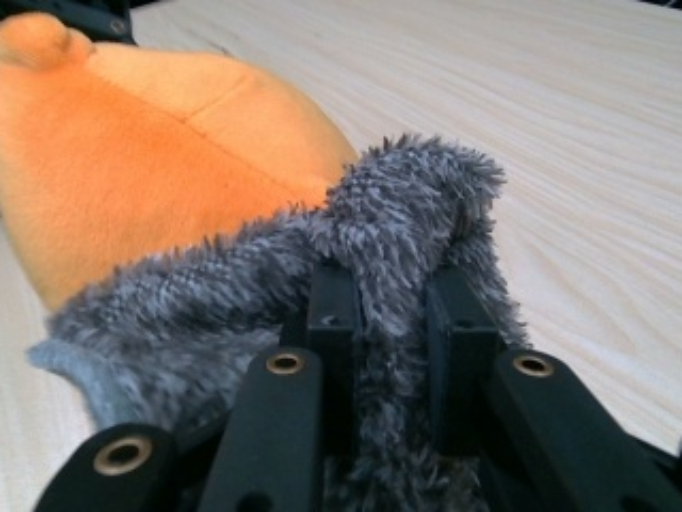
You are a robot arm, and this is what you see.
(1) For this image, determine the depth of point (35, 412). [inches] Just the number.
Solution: 7.1
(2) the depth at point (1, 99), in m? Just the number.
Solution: 0.117
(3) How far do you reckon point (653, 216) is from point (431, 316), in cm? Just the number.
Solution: 21.0
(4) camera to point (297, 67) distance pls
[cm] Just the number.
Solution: 38.8
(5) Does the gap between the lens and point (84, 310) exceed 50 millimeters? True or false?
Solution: True.
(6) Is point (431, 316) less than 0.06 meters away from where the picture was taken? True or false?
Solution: False.
